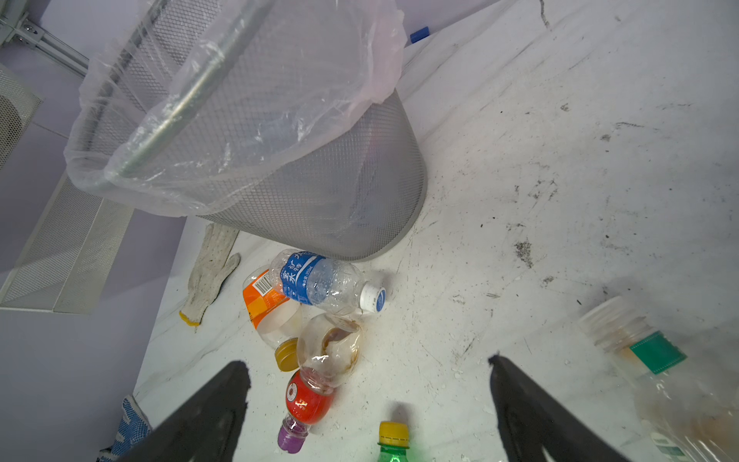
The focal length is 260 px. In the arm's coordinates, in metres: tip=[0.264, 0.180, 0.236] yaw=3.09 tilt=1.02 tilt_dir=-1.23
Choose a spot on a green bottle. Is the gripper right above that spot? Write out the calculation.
Green bottle: pixel (393, 432)
Spot straight below the gripper: (476, 360)
Gap right in the image ~ -0.084 m
Gap up in the image ~ -0.059 m
Image right, in the arm's axes = (cos(yaw), sin(yaw)) = (cos(3.09), sin(3.09)) = (-0.999, 0.052)
Image up, in the arm's axes = (-sin(yaw), cos(yaw)) = (-0.052, -0.999)
Move = gap right * image right + gap up * image up = -0.084 * (-0.999, 0.052) + (-0.059) * (-0.052, -0.999) = (0.087, 0.055) m
Target = tip + move = (0.264, 0.180) + (0.087, 0.055) = (0.351, 0.235) m
Distance to move = sqrt(0.087**2 + 0.055**2) = 0.103 m
Lined up (within 0.02 m)? 0.103 >= 0.02, so no
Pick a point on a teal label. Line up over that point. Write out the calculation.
Teal label: pixel (658, 353)
Spot straight below the gripper: (476, 360)
Gap right in the image ~ 0.127 m
Gap up in the image ~ 0.006 m
Image right, in the arm's axes = (cos(yaw), sin(yaw)) = (cos(3.09), sin(3.09)) = (-0.999, 0.052)
Image up, in the arm's axes = (-sin(yaw), cos(yaw)) = (-0.052, -0.999)
Move = gap right * image right + gap up * image up = 0.127 * (-0.999, 0.052) + 0.006 * (-0.052, -0.999) = (-0.127, 0.001) m
Target = tip + move = (0.264, 0.180) + (-0.127, 0.001) = (0.137, 0.181) m
Distance to move = sqrt((-0.127)**2 + 0.001**2) = 0.127 m
Lined up before the move (within 0.02 m)? 0.127 >= 0.02, so no
